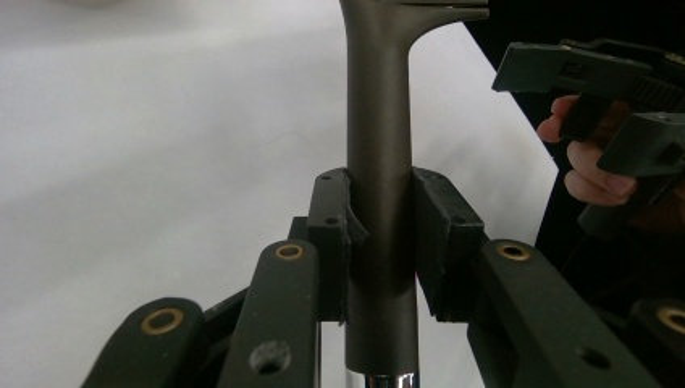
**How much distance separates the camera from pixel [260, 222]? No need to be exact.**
0.16 metres from the camera.

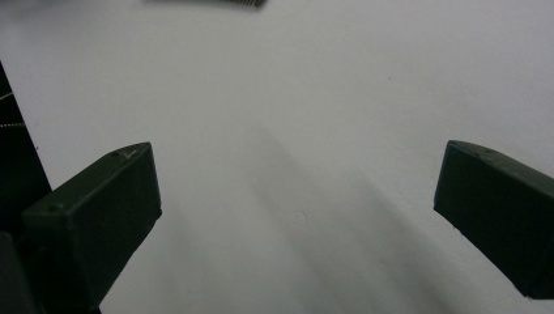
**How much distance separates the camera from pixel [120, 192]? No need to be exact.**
0.07 metres from the camera.

